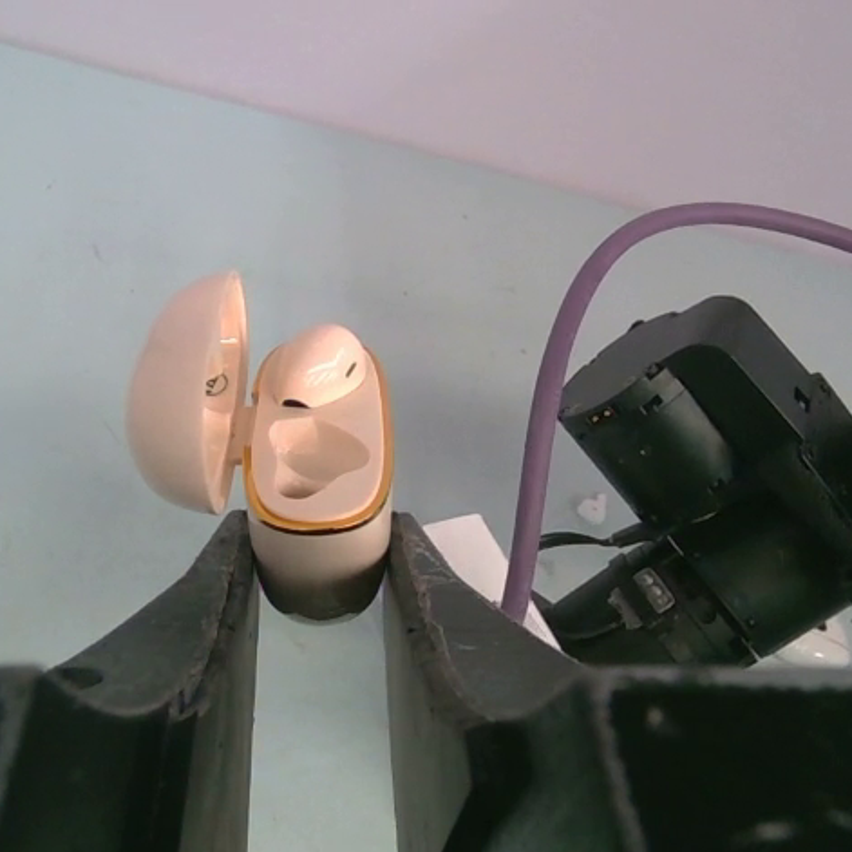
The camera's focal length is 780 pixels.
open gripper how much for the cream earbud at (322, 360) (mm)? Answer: about 17 mm
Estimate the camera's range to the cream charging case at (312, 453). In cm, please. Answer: about 12.0 cm
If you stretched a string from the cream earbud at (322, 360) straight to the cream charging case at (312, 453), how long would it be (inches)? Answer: about 0.6 in
